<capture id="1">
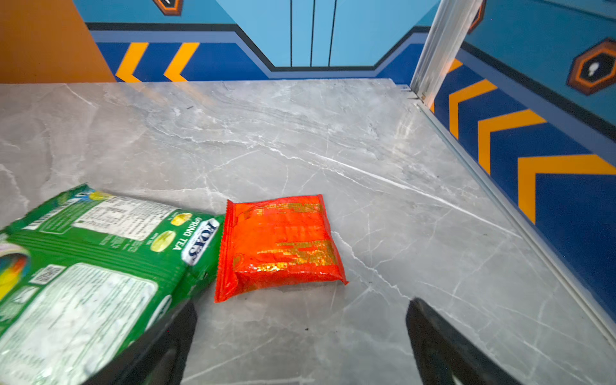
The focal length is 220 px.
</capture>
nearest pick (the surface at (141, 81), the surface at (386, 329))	the surface at (386, 329)
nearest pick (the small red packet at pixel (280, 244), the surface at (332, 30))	the small red packet at pixel (280, 244)
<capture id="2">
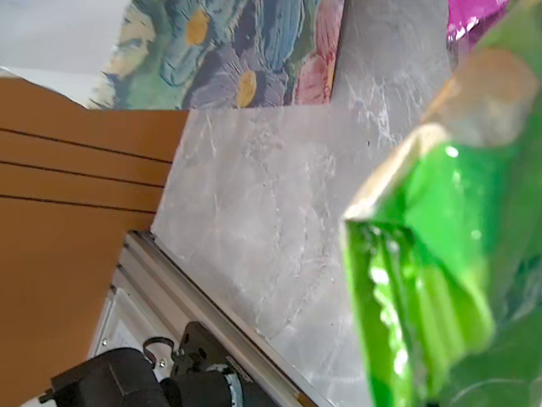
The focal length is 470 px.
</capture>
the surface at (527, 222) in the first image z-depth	11.2 inches
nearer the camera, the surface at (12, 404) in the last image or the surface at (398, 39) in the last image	the surface at (398, 39) in the last image
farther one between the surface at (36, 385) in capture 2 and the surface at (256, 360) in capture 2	the surface at (36, 385) in capture 2
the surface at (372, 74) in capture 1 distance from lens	17.5 inches
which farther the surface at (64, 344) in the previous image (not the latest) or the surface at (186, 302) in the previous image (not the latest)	the surface at (64, 344) in the previous image (not the latest)
